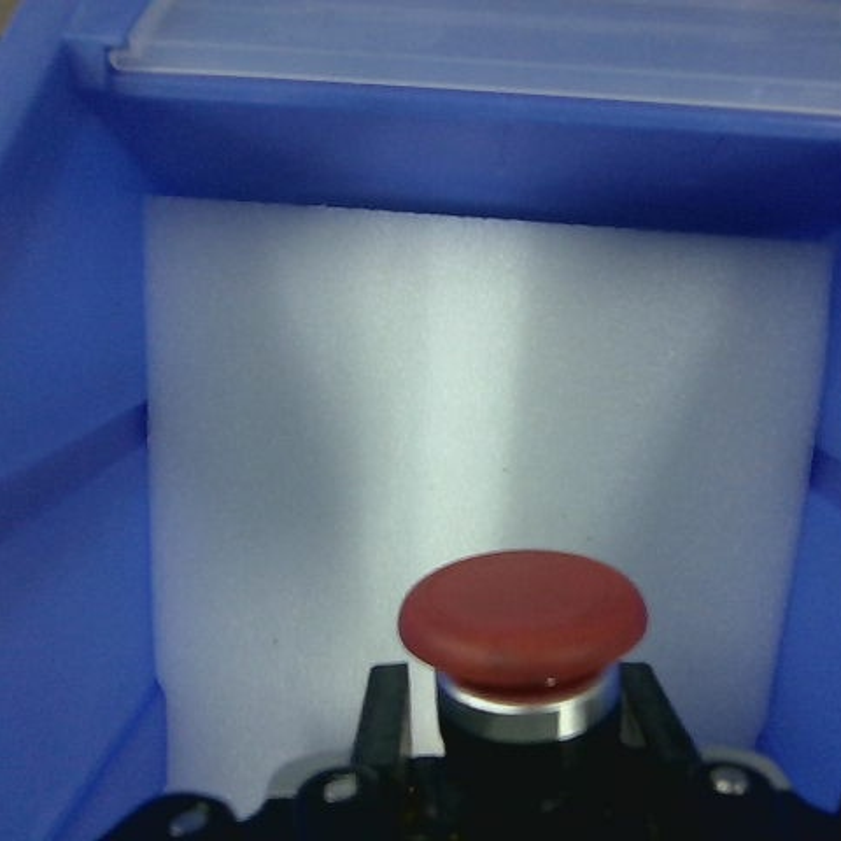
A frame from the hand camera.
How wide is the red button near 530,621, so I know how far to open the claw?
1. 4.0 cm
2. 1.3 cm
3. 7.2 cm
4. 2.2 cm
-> 1
